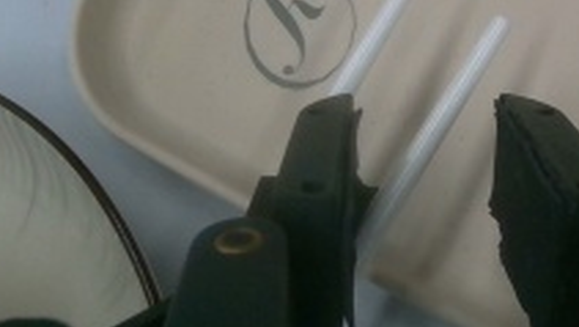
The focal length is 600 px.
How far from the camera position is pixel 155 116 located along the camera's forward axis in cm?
15.4

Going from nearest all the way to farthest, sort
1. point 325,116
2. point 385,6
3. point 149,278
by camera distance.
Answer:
point 325,116
point 149,278
point 385,6

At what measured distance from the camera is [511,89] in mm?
134

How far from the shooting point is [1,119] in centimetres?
13.6

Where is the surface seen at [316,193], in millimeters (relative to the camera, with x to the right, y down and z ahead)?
(4, 4, 74)

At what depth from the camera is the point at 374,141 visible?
0.460 ft

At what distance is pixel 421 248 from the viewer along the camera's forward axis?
0.431ft

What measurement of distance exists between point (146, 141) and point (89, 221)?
0.071ft

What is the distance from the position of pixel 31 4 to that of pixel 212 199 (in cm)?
8.2

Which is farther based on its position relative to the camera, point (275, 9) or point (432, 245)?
point (275, 9)

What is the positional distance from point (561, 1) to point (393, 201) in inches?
2.50

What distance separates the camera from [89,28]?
0.512 ft

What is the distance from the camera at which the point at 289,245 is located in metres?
0.075

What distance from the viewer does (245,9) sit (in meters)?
0.155

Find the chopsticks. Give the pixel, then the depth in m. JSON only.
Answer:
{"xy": [440, 108], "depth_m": 0.138}

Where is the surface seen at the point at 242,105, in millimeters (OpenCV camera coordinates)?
(-11, -15, 150)

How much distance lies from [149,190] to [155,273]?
20mm

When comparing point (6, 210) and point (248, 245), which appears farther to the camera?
point (6, 210)
